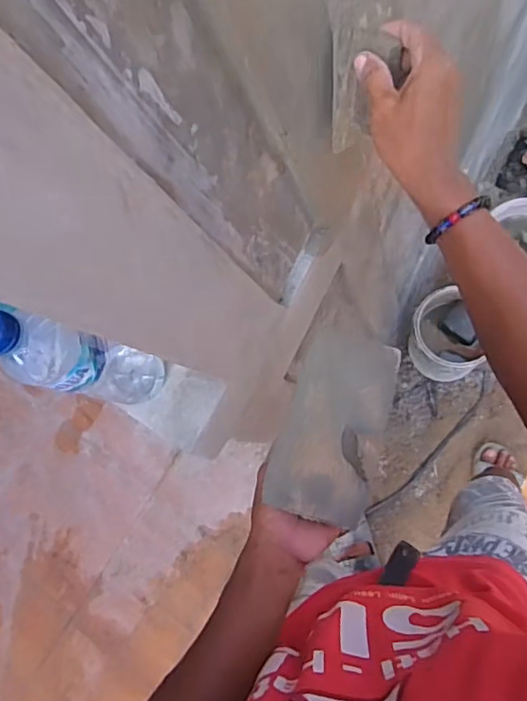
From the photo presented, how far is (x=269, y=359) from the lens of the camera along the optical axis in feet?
2.141

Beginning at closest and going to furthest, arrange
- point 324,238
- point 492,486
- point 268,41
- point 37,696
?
point 268,41
point 324,238
point 492,486
point 37,696

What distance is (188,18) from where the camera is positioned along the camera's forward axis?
1.127 ft

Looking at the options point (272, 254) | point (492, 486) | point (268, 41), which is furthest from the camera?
point (492, 486)

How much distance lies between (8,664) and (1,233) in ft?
4.985

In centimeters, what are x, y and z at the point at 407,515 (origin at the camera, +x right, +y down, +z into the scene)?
(32.7, 37.4, 124.8)

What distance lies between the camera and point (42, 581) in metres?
1.419

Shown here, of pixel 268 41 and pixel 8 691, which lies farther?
pixel 8 691

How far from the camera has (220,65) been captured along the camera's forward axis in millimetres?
387

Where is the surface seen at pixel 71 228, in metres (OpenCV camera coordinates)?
(-0.100, -0.064, 0.311)

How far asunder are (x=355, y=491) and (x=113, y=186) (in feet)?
0.963

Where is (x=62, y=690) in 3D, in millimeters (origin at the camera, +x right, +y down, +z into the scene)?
(-496, 842, 1386)

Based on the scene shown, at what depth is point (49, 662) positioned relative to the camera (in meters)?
1.399

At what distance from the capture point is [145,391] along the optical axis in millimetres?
598

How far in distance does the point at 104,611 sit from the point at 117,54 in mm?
1372

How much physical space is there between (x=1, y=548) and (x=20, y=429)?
1.013 ft

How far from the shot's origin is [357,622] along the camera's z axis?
40.9cm

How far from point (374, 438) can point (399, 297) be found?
0.821 meters

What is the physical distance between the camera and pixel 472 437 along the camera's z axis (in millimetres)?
1249

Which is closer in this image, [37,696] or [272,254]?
[272,254]

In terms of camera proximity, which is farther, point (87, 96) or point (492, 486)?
point (492, 486)

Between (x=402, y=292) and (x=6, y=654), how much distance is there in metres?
1.321

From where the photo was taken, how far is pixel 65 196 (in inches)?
11.76
